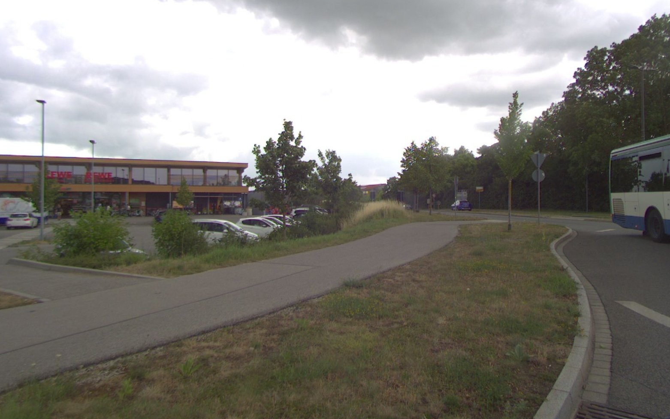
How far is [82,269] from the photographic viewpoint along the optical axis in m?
9.12

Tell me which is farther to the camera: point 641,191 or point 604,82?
point 604,82

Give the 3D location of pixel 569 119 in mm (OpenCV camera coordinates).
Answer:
(22242, -8113, 39106)

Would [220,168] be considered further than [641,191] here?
Yes

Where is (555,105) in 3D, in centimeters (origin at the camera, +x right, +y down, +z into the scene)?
(3284, -1486, 6151)

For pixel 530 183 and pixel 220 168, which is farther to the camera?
pixel 220 168

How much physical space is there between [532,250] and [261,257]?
6314 millimetres

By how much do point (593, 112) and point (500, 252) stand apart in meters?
34.7

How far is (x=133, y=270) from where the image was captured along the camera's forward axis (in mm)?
8626

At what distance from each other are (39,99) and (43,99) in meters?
0.20

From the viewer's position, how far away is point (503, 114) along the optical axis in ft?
53.4

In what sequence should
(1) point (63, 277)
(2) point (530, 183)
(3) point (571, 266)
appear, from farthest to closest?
(2) point (530, 183) → (1) point (63, 277) → (3) point (571, 266)

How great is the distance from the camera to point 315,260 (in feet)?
30.5

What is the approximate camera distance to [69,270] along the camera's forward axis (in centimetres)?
941

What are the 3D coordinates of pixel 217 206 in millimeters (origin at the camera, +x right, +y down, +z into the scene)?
(-18347, -458, 67414)

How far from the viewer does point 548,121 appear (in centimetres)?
5694

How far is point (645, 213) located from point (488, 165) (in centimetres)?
5185

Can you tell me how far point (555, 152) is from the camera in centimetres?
5325

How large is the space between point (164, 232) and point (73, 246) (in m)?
2.71

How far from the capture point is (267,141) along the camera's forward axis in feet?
63.8

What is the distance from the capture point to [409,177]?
129 ft

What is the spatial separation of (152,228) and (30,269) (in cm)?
299

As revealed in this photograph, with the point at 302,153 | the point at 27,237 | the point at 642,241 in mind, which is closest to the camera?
the point at 642,241
